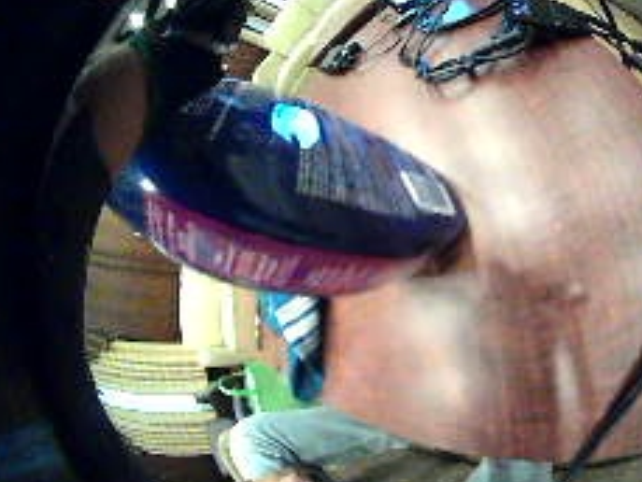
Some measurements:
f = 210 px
pixel x=410, y=287 camera distance - 18 centimetres.
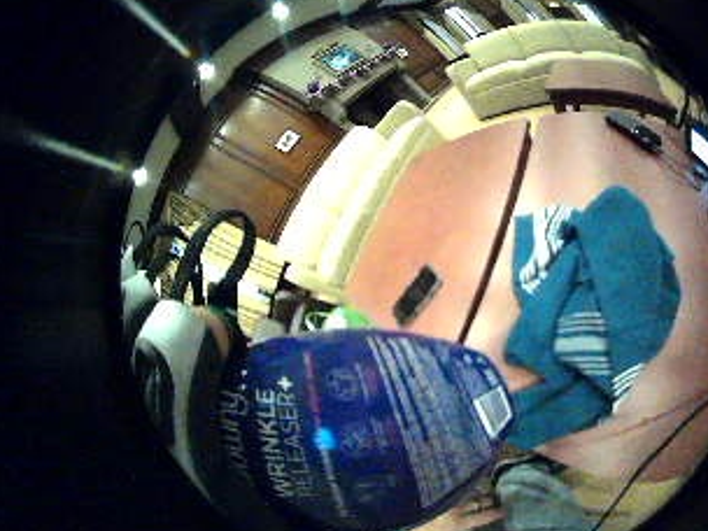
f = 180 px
pixel x=478, y=315 camera distance - 25 centimetres.
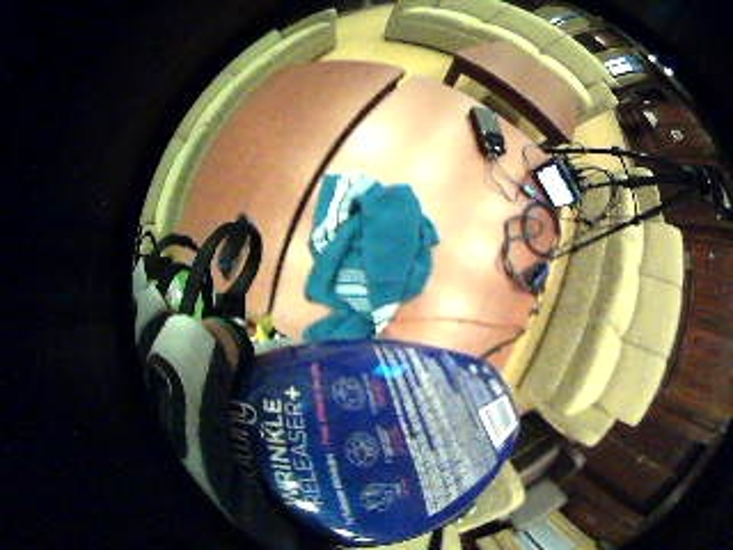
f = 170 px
pixel x=440, y=276 camera distance - 38 centimetres.
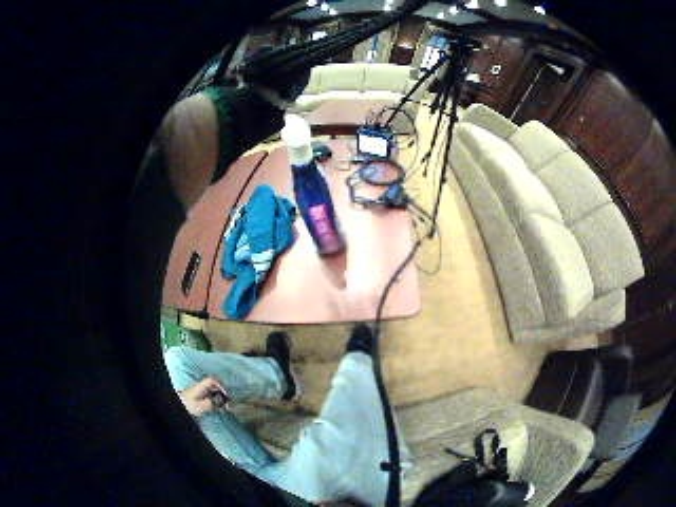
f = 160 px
pixel x=288, y=332 camera distance - 77 centimetres.
